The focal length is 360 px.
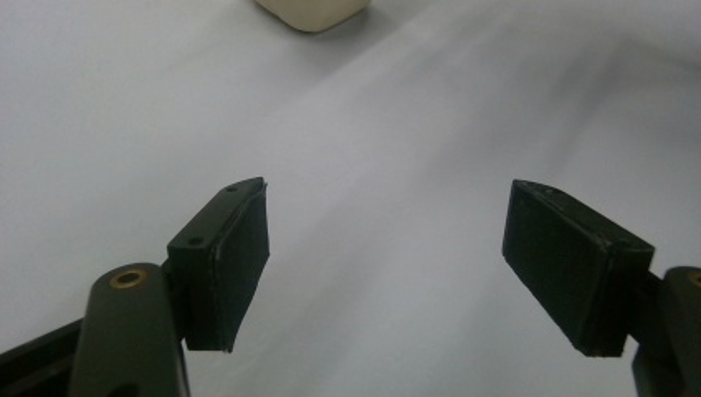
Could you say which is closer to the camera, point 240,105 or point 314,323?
point 314,323

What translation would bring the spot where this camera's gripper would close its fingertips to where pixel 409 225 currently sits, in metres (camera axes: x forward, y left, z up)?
(0.082, -0.022, -0.013)

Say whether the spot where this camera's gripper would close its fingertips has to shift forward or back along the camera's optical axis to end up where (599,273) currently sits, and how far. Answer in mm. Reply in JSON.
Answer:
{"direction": "back", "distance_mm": 40}

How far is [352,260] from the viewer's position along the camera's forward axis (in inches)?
7.05

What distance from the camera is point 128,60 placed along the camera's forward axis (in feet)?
0.730

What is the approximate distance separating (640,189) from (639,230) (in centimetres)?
3.3

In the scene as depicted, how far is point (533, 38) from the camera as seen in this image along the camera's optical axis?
11.61 inches

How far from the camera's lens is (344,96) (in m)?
0.234

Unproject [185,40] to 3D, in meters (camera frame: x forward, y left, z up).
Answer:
(0.238, 0.110, 0.106)

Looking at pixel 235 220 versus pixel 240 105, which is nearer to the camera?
pixel 235 220

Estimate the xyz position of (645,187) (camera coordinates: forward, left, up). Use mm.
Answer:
(231, -192, 7)

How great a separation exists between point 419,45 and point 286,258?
19.2 centimetres

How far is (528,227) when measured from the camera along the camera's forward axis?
3.75 inches

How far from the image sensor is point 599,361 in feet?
0.563

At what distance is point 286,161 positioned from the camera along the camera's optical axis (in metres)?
0.202

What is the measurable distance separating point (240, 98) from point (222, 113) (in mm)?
16

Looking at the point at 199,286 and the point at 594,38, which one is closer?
the point at 199,286

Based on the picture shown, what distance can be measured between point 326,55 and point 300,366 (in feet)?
0.649

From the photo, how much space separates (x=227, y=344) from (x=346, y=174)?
0.139 meters

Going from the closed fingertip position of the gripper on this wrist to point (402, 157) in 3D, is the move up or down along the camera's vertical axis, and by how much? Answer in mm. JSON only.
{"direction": "up", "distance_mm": 26}

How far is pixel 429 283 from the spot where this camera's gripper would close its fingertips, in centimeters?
8.4

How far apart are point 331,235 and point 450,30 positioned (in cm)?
20.4

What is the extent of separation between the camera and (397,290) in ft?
0.573

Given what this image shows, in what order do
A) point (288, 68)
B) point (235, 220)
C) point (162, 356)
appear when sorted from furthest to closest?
point (288, 68) → point (235, 220) → point (162, 356)

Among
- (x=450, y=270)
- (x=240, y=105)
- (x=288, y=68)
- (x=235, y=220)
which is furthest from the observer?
(x=288, y=68)

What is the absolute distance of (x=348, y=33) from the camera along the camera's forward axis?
265 mm

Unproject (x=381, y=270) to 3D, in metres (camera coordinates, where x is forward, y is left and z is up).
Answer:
(0.179, -0.015, -0.036)
